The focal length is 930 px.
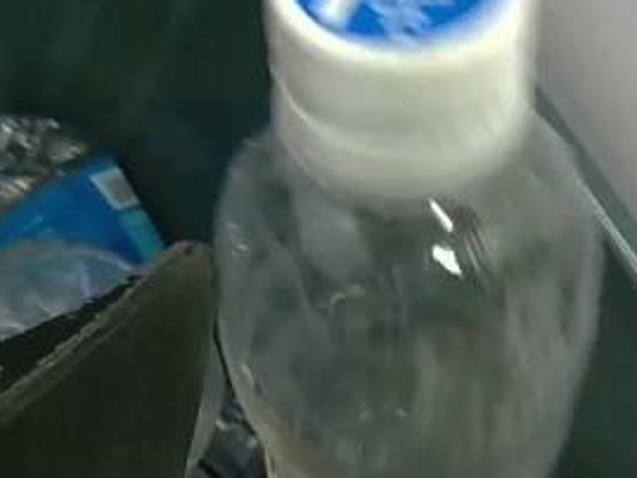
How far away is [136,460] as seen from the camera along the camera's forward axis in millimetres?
120

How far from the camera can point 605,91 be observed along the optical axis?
26.1 centimetres

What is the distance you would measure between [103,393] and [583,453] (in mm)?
206

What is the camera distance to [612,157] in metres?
0.268

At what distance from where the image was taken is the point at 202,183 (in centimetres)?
36.5

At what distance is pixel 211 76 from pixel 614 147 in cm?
14.0

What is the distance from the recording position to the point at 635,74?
25.0 cm

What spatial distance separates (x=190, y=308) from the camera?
5.52 inches

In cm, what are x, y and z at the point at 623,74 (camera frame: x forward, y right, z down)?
(25.4, 8.7, -4.7)

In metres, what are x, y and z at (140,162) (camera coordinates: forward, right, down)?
(0.393, -0.071, -0.032)

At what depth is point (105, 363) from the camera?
0.110 metres

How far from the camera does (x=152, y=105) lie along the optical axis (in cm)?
36.2

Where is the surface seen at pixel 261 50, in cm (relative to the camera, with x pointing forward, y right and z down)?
(29.7, -1.8, -6.0)

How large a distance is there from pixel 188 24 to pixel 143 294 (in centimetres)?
21.2

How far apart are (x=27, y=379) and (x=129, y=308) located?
2.3 cm

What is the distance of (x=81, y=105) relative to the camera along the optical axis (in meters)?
0.388
